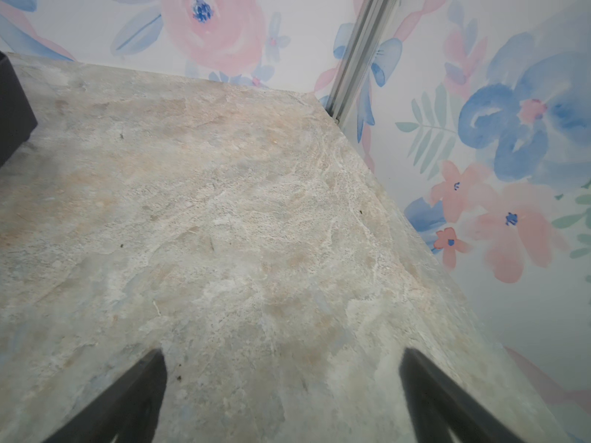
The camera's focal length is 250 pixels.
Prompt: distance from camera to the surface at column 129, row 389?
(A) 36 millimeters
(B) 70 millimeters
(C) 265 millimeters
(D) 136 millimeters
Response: (B)

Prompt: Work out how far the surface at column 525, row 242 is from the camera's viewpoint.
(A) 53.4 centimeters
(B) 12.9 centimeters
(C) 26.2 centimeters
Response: (C)

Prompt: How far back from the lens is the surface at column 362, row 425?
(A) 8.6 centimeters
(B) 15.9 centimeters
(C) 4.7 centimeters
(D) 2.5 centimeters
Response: (B)

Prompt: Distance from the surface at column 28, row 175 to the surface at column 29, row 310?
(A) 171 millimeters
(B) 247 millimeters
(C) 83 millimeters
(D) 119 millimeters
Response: (D)

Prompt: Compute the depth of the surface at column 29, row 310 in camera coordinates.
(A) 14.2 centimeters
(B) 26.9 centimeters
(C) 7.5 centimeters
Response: (A)

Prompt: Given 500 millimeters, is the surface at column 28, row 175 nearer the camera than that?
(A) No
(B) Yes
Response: (B)

